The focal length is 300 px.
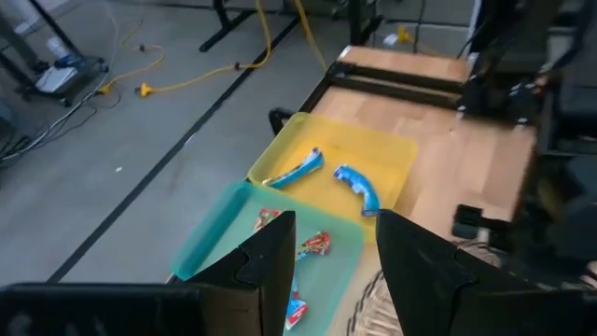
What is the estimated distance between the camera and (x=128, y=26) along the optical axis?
3.635 metres

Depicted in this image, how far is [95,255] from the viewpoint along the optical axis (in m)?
1.583

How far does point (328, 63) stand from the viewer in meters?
2.398

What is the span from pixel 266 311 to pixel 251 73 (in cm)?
261.8

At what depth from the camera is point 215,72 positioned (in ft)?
8.584

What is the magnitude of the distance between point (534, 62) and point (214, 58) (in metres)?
2.707

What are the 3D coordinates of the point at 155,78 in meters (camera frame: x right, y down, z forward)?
(-1.323, -0.836, 2.721)

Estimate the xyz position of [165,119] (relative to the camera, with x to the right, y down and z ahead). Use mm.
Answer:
(-1032, -389, 2289)

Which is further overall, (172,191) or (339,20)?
(339,20)

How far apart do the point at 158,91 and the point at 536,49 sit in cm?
268.6

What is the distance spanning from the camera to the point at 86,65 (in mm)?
2922

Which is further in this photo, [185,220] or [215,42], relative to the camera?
[215,42]

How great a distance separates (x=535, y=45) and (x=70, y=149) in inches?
107.68

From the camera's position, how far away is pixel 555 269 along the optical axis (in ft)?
0.983

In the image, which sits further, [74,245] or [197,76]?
[197,76]

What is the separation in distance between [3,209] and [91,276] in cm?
98.8

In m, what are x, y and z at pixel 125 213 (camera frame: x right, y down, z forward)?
(-1.024, 0.246, 1.748)

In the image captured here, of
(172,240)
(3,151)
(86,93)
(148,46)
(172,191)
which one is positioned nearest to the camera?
(172,240)

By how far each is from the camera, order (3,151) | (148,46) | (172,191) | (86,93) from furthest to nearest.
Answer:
(148,46), (86,93), (3,151), (172,191)

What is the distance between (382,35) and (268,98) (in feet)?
3.633

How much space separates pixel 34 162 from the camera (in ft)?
7.211

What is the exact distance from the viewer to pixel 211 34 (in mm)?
3133

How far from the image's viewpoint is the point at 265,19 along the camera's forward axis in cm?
310.5
